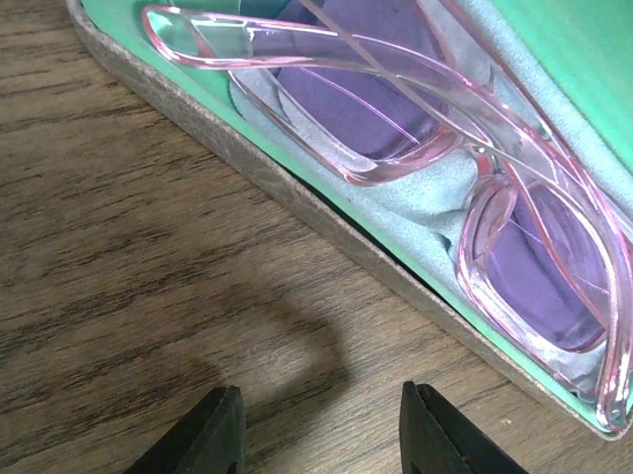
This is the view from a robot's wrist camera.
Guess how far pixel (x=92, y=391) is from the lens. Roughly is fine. approximately 0.09 meters
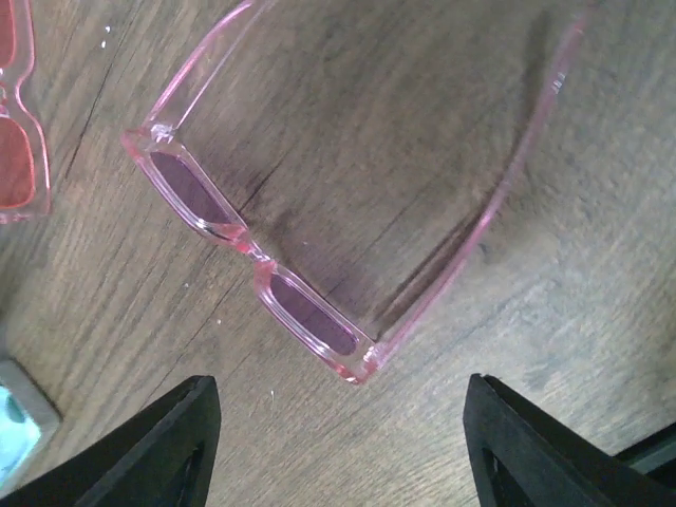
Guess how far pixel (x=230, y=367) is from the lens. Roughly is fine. approximately 0.23 meters
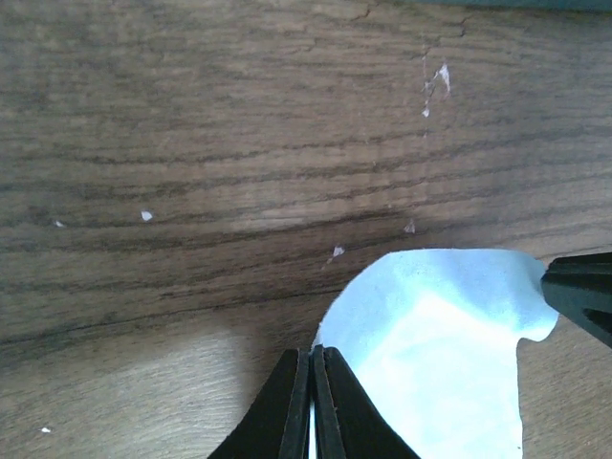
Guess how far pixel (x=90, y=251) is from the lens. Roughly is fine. approximately 0.11 meters
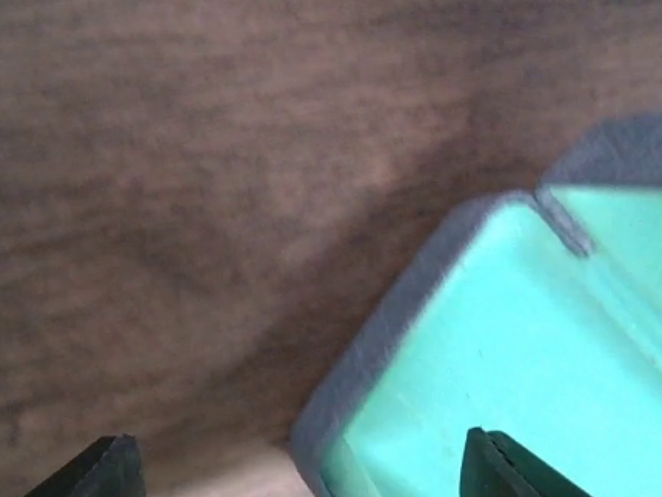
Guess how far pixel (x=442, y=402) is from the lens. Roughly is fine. approximately 0.12 meters
